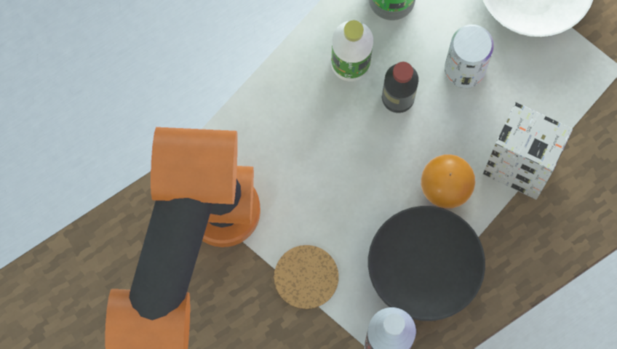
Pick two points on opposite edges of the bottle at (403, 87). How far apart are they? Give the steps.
Physical span: about 5.1 cm
Edges: (383, 83), (416, 90)
Apparent span = sqrt((416 - 383)^2 + (90 - 83)^2) = 34 px
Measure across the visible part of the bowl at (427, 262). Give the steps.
Physical span: about 17.8 cm
Edges: (375, 235), (479, 289)
Apparent span = sqrt((479 - 375)^2 + (289 - 235)^2) = 117 px
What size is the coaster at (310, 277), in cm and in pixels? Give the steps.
Physical span: about 9.9 cm
Edges: (274, 277), (338, 277)
Apparent span = 338 - 274 = 64 px
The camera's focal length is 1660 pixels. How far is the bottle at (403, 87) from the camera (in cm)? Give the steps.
Distance = focal length * physical span / apparent span = 1660 * 5.1 / 34 = 249.0 cm
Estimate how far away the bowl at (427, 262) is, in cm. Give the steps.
Distance = focal length * physical span / apparent span = 1660 * 17.8 / 117 = 252.5 cm
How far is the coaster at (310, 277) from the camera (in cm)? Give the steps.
Distance = focal length * physical span / apparent span = 1660 * 9.9 / 64 = 256.8 cm
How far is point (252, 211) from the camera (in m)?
2.56
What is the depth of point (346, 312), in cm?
255.3
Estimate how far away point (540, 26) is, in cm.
265.9
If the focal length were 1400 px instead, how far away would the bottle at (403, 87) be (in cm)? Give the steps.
Distance = focal length * physical span / apparent span = 1400 * 5.1 / 34 = 210.0 cm
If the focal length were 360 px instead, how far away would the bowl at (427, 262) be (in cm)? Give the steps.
Distance = focal length * physical span / apparent span = 360 * 17.8 / 117 = 54.8 cm
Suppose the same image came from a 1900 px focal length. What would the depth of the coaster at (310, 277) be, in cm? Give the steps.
Distance = focal length * physical span / apparent span = 1900 * 9.9 / 64 = 293.9 cm
